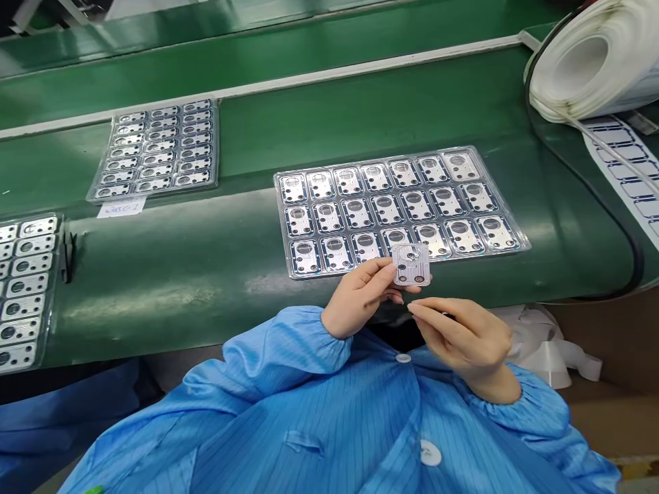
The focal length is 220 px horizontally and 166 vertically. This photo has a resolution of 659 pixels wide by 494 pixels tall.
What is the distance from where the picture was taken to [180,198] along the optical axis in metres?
0.36

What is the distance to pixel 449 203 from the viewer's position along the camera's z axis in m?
0.33

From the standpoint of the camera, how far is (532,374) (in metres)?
0.26

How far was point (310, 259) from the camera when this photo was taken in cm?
30.7

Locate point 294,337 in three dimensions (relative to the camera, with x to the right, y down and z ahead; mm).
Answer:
(-38, 127, 230)

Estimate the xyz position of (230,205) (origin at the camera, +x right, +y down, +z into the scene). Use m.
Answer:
(-0.164, -0.091, 0.355)

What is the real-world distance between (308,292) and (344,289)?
0.08 m

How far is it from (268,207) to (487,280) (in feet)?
1.14

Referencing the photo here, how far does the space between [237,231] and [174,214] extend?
0.409 feet

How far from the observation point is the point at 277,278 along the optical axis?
0.31 metres

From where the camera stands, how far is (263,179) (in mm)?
371

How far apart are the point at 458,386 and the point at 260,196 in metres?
0.43

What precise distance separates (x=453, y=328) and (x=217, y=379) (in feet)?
0.86

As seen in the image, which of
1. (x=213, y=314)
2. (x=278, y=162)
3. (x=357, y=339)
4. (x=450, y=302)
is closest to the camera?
(x=450, y=302)

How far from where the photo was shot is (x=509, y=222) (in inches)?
12.38

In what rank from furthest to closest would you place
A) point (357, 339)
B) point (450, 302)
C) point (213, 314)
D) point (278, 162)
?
point (278, 162), point (357, 339), point (213, 314), point (450, 302)

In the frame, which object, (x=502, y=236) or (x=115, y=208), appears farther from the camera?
(x=115, y=208)

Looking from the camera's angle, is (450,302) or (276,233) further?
(276,233)

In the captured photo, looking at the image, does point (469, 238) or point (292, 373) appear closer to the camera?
point (292, 373)

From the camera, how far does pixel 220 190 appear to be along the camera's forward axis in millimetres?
368

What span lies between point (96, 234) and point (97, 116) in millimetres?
371

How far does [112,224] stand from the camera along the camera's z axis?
0.35m

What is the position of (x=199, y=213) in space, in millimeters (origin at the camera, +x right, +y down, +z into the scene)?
(-215, -73, 351)
